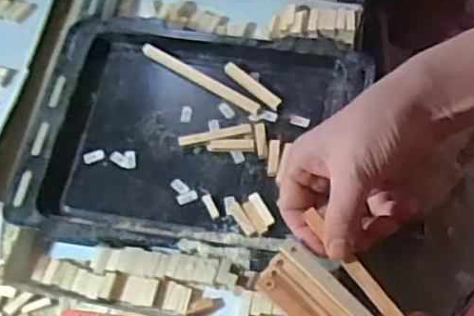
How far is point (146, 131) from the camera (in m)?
0.637
